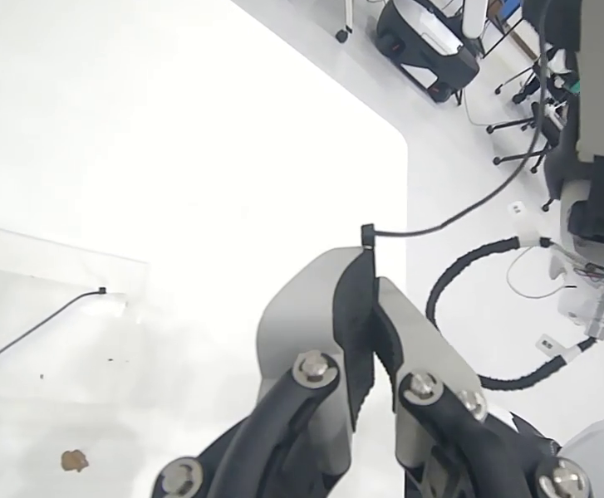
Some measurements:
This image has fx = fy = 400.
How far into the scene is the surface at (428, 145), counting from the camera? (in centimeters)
241.6 centimeters
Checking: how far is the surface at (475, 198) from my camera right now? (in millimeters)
2436 millimeters
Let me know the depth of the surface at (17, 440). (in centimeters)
22.5 centimeters
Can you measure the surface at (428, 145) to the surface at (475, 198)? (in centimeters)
45.6 centimeters
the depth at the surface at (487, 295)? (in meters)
2.015 meters
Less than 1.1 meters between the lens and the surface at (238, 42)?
Yes
